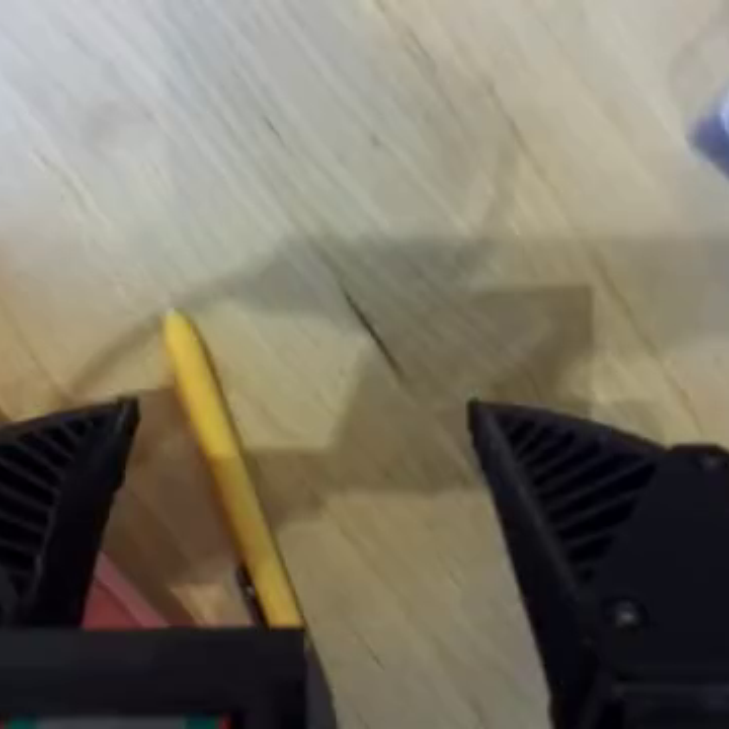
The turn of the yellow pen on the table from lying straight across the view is 71°.
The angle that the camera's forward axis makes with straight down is 6°.
